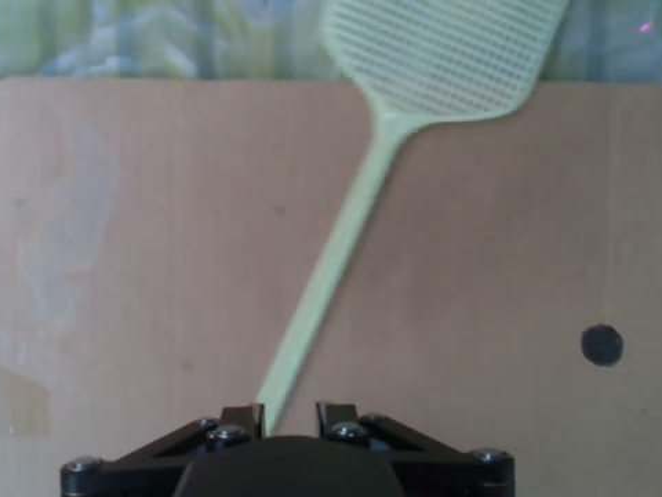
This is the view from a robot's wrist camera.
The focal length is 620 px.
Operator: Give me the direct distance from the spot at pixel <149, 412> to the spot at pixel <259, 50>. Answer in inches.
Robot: approx. 7.6 in
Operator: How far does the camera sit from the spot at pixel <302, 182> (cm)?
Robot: approx. 31.3 cm
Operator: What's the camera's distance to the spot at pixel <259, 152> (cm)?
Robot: approx. 31.2 cm
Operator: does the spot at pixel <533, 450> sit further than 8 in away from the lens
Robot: yep
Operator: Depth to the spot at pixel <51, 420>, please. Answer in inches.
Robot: approx. 12.5 in
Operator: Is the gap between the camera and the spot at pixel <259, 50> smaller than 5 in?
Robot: nope
